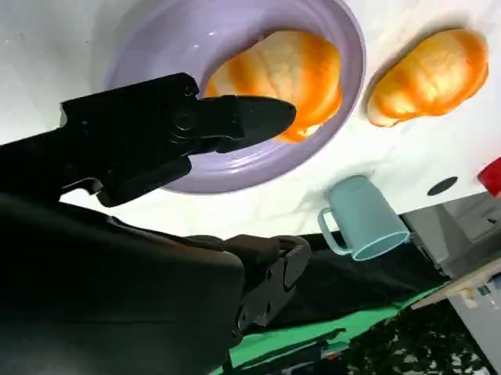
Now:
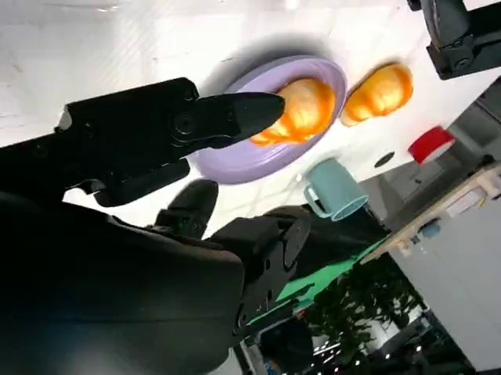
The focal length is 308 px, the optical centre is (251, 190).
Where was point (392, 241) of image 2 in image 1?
[453, 288]
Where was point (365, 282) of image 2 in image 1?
[418, 328]
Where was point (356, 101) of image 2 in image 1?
[390, 86]
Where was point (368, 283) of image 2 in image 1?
[421, 330]
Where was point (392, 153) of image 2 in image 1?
[454, 178]
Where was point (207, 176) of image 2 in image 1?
hidden
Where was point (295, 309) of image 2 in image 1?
[324, 352]
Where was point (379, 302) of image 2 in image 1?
[434, 355]
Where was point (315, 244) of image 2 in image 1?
[349, 282]
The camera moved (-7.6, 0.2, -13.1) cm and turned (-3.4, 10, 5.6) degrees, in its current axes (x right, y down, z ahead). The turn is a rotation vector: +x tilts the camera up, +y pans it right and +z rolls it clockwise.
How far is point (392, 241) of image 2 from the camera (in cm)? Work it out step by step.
Same point in image 1: (453, 288)
Lens distortion: small
Without the rotation = (453, 288) rotated by (3.4, -10, -5.6) degrees = (388, 245)
Disparity in x = 388 - 392 = -4 px, too small to triangulate
Depth by eye ≈ 184.8 cm
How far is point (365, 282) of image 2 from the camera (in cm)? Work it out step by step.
Same point in image 1: (418, 328)
Lens distortion: small
Without the rotation = (418, 328) rotated by (3.4, -10, -5.6) degrees = (361, 285)
Disparity in x = 361 - 365 = -4 px, too small to triangulate
Depth by eye ≈ 381.0 cm
